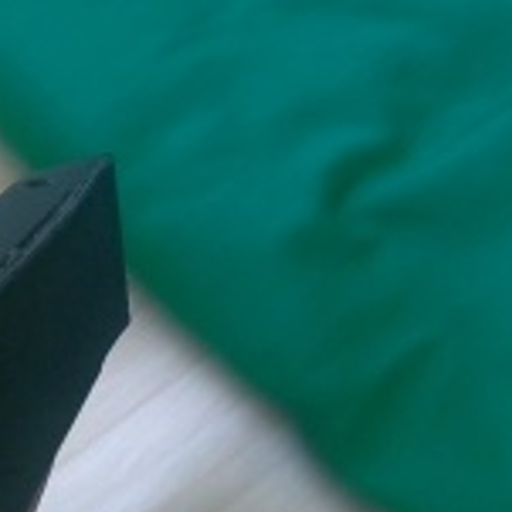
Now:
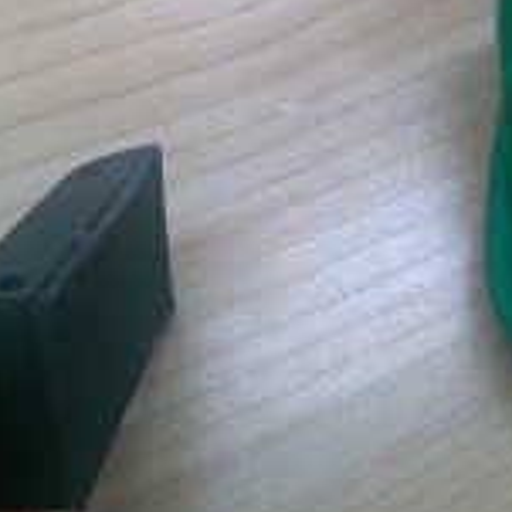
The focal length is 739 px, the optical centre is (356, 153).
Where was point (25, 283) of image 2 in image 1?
on the gripper
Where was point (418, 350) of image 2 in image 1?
out of view
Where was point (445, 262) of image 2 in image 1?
out of view
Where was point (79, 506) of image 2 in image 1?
on the gripper
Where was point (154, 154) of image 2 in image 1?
on the gripper
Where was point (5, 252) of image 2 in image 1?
on the gripper
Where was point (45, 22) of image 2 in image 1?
out of view
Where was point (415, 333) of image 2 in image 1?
out of view
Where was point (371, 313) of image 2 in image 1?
out of view
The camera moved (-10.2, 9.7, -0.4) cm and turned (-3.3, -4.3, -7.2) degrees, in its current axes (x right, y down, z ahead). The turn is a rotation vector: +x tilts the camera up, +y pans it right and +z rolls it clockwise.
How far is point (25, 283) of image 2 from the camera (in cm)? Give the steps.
In image 1: it moves with the camera, so can't triangulate
Depth ≈ 6.4 cm
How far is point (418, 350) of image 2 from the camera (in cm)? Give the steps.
In image 1: out of view, so can't triangulate
Depth ≈ 10.2 cm
